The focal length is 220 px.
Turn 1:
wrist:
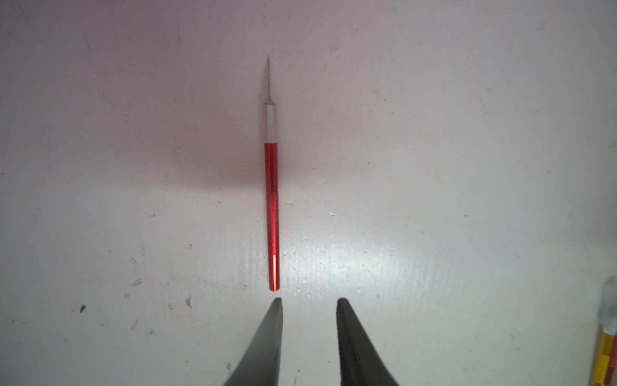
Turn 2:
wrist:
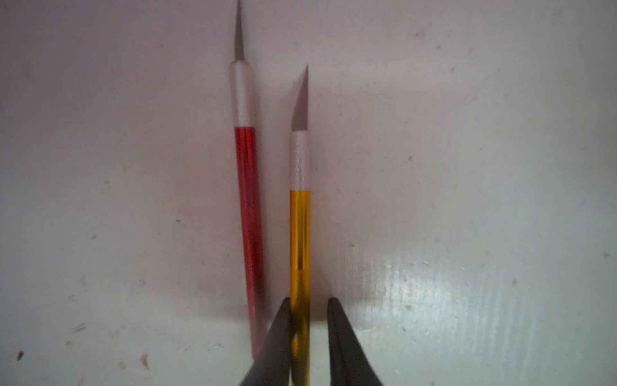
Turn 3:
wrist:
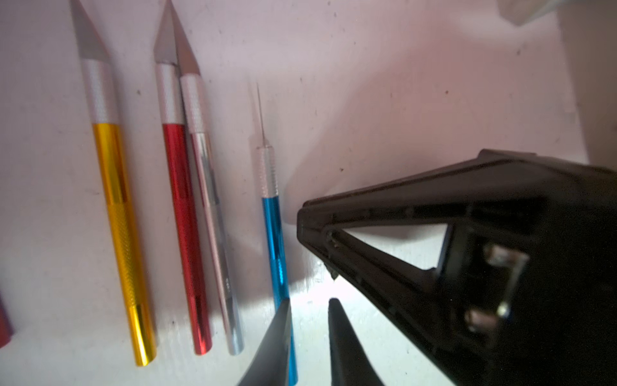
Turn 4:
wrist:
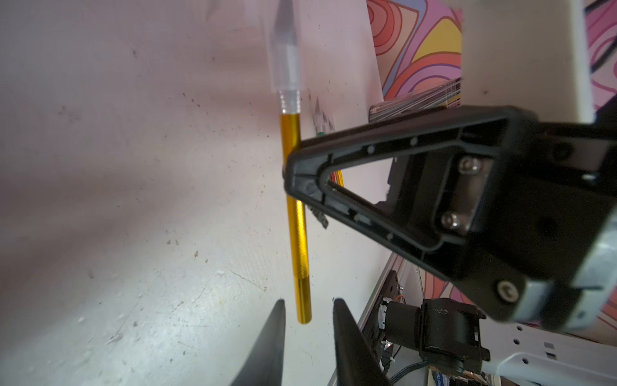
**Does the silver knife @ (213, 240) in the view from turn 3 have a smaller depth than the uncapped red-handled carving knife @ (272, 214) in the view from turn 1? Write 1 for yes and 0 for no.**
1

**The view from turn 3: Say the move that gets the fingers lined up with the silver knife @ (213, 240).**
Left by 4.1 cm / up by 2.8 cm.

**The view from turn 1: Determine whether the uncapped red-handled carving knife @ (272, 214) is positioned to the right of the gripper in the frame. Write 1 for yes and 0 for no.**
0

